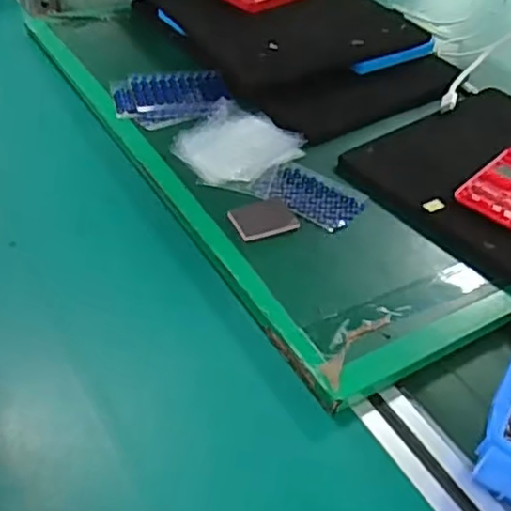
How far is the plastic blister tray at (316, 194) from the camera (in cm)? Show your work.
Edge pixels: (265, 173), (355, 218)
True size ≈ 8.8 cm
Apparent size = sqrt((355 - 265)^2 + (218 - 173)^2) = 101 px
Focal length ≈ 640 px
Distance from the camera = focal length * true size / apparent size = 640 * 8.8 / 101 = 55.8 cm
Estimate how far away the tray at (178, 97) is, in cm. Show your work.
Edge pixels: (114, 104), (231, 96)
True size ≈ 12.0 cm
Apparent size = sqrt((231 - 114)^2 + (104 - 96)^2) = 117 px
Distance from the camera = focal length * true size / apparent size = 640 * 12.0 / 117 = 65.6 cm
